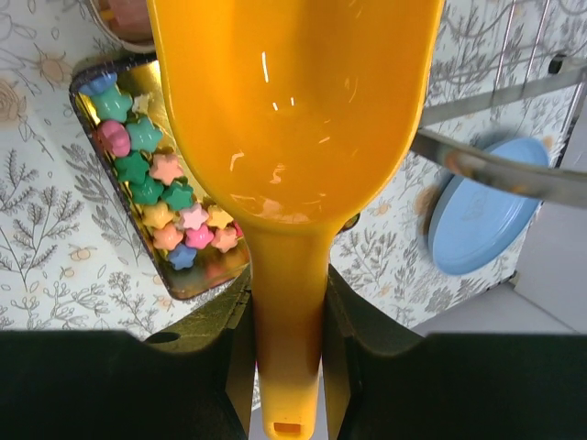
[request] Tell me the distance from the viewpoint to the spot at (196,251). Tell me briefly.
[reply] The z-distance from the camera to the spot at (196,251) is 31.0 cm.
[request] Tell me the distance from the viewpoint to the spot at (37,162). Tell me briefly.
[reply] The z-distance from the camera to the spot at (37,162) is 23.5 cm.
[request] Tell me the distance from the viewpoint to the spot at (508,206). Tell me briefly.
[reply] The z-distance from the camera to the spot at (508,206) is 50.1 cm.
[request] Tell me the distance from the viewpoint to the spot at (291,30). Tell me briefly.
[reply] The z-distance from the camera to the spot at (291,30) is 8.2 cm.
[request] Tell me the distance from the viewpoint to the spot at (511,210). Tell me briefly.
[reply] The z-distance from the camera to the spot at (511,210) is 50.5 cm.
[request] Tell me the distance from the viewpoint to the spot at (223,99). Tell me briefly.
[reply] The z-distance from the camera to the spot at (223,99) is 8.7 cm.
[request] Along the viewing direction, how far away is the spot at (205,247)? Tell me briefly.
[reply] From the viewpoint of this photo, the spot at (205,247) is 31.3 cm away.
